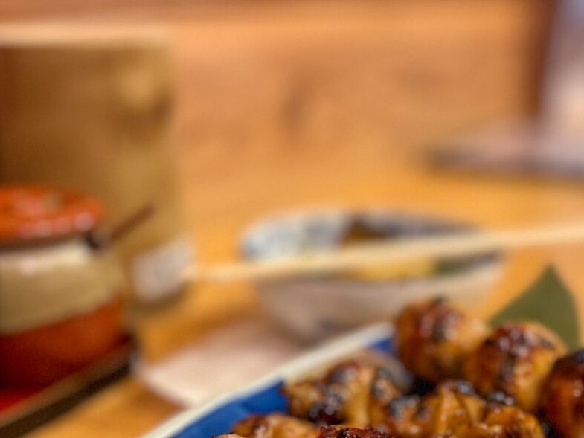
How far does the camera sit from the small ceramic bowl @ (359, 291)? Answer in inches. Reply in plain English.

Relative to the camera, the small ceramic bowl @ (359, 291) sits at a depth of 18.4 inches.

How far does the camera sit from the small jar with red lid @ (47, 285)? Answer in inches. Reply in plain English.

Relative to the camera, the small jar with red lid @ (47, 285) sits at a depth of 16.9 inches.

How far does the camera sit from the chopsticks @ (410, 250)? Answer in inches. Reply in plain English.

Relative to the camera, the chopsticks @ (410, 250) sits at a depth of 20.0 inches.

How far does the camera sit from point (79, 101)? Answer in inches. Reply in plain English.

Relative to the camera, point (79, 101) sits at a depth of 19.1 inches.

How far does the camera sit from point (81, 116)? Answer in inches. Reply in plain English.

Relative to the camera, point (81, 116) sits at a depth of 19.3 inches.

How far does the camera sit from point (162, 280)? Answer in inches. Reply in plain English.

Relative to the camera, point (162, 280) sits at a depth of 21.3 inches.

